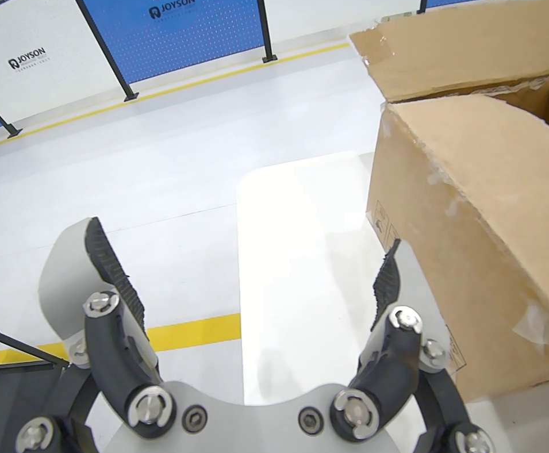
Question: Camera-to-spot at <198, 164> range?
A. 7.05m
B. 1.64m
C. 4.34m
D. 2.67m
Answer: B. 1.64m

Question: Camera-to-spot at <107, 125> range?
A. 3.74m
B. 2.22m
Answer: B. 2.22m

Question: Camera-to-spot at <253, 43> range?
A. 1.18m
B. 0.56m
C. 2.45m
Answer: C. 2.45m

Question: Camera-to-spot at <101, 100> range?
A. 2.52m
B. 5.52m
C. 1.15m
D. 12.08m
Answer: A. 2.52m

